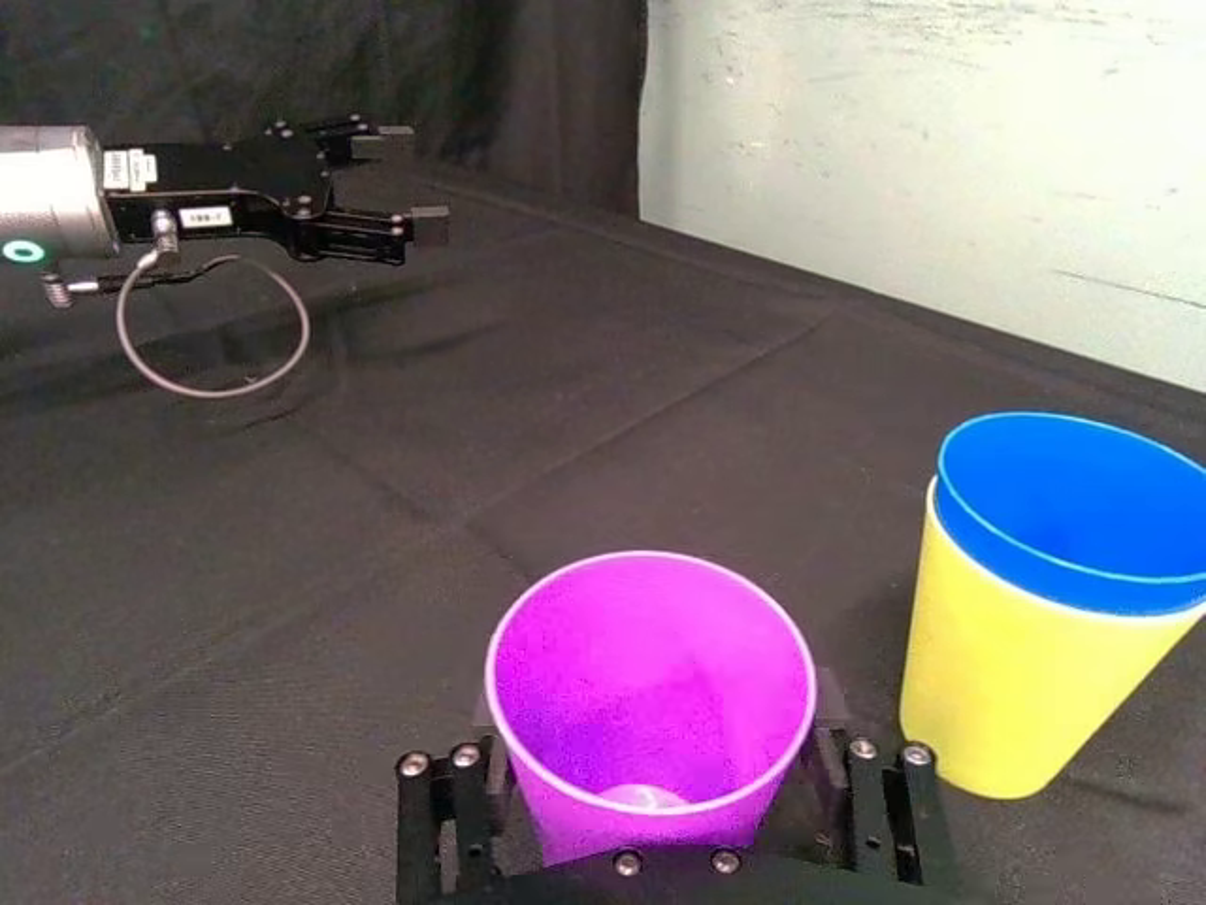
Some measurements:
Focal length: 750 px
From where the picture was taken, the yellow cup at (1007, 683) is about 174 mm away.
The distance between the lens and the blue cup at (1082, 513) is 200 mm.
